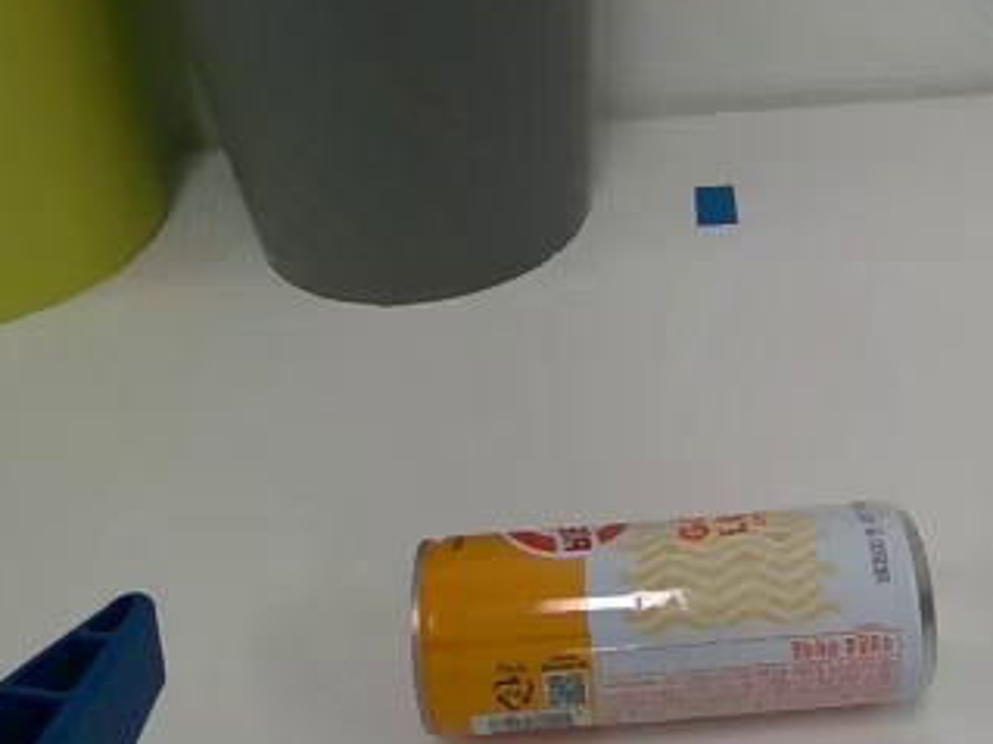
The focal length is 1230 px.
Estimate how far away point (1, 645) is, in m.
0.375
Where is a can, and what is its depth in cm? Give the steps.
Pixel: (673, 621)
Edges: (415, 640), (930, 602)
Size in the image = √((930 − 415)² + (640 − 602)²) = 516 px
Real size ≈ 13.1 cm
Distance = focal length × real size ÷ size in the image = 1230 × 13.1 ÷ 516 = 31.2 cm
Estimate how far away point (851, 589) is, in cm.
31.1
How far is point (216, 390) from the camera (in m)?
0.483
